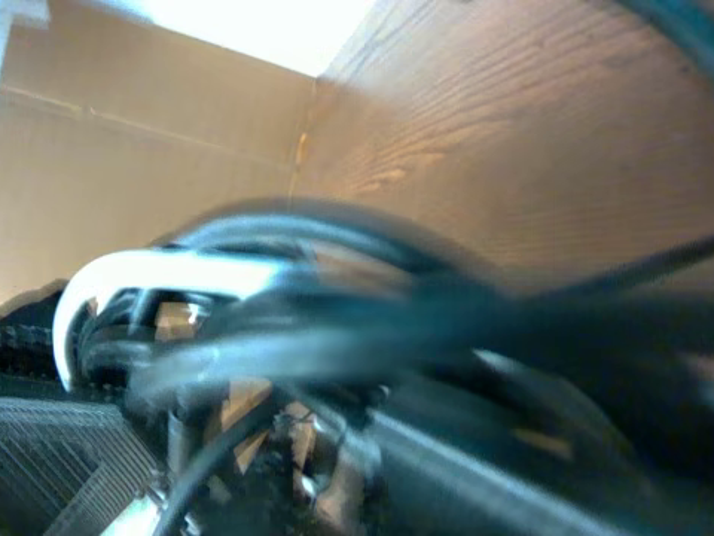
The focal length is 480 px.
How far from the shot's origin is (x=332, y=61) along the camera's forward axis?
0.94 m

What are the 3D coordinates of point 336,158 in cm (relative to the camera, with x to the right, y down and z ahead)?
(-3.3, -17.2, 75.9)

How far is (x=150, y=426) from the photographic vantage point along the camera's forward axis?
0.274 feet

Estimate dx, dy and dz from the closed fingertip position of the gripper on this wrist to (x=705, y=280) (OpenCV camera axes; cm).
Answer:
(15.6, -2.9, 12.3)

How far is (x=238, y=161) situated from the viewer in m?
0.97

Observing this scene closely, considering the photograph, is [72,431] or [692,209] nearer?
[72,431]

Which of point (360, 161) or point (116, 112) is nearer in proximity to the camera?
point (360, 161)

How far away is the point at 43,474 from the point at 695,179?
269 millimetres

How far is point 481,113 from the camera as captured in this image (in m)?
0.41

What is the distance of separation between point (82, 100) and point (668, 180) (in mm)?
941

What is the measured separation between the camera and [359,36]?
2.625 ft

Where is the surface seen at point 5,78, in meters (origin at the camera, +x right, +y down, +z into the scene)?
(-0.632, -0.342, 0.804)

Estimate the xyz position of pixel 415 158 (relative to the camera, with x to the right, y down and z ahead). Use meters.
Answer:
(0.059, -0.113, 0.505)

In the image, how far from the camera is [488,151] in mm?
386

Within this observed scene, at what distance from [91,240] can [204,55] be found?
1.405 ft

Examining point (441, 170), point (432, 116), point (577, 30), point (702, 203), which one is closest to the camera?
point (702, 203)

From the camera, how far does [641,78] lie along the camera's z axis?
0.27 meters

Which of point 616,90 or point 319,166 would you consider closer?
point 616,90

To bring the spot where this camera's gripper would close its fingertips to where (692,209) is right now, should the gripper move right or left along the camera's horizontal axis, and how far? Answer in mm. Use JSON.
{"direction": "right", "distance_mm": 159}

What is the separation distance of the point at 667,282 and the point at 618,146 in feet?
0.28

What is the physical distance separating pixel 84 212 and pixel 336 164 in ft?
1.60

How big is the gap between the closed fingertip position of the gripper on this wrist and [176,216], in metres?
0.90

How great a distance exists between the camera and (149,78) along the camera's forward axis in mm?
900

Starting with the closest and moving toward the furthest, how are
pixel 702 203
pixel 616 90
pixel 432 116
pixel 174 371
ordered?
pixel 174 371 < pixel 702 203 < pixel 616 90 < pixel 432 116

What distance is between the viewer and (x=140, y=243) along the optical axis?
88.9cm

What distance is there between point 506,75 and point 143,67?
30.38 inches
